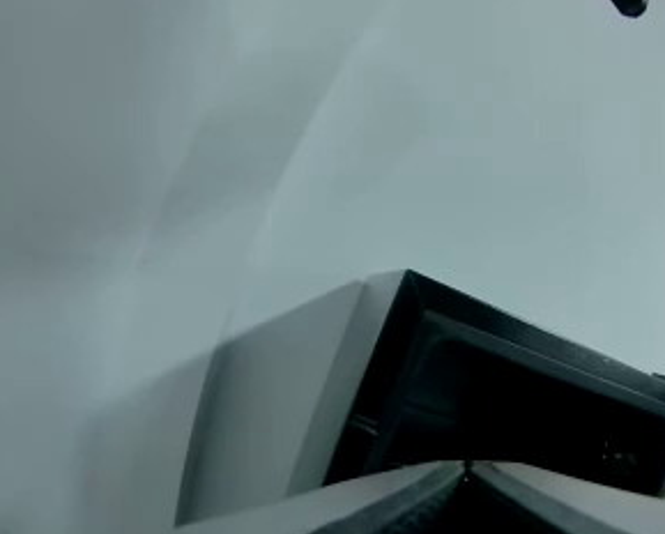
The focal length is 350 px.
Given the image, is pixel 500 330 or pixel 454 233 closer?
pixel 500 330

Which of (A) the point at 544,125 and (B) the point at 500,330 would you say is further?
(A) the point at 544,125

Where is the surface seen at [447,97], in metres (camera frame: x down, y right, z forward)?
(-0.315, 0.192, 0.581)

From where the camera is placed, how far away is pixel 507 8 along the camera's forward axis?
58.1cm

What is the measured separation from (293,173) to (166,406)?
0.408 m

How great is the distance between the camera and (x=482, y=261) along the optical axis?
578 millimetres

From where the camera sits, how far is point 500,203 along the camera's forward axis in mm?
578

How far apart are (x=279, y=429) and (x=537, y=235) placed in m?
0.586

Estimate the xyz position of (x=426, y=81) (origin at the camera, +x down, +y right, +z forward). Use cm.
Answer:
(-34.2, 15.2, 58.2)

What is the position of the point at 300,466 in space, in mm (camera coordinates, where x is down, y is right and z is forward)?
(344, -73, 579)

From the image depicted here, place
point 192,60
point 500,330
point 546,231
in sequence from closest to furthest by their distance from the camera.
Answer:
point 500,330
point 192,60
point 546,231

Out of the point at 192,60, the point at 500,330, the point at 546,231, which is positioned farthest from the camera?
the point at 546,231

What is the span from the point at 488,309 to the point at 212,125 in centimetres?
48.5

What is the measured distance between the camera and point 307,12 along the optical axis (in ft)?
1.777

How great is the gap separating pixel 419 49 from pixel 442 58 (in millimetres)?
46

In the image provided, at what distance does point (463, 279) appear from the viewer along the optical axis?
580 mm

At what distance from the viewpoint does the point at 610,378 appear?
0.223 meters

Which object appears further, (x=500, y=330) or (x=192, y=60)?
(x=192, y=60)

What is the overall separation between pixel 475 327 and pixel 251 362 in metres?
0.444

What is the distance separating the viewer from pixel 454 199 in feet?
1.903

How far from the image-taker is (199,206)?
0.528 metres

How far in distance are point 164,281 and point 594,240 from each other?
0.777 metres

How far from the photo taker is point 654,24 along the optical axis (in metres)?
0.568
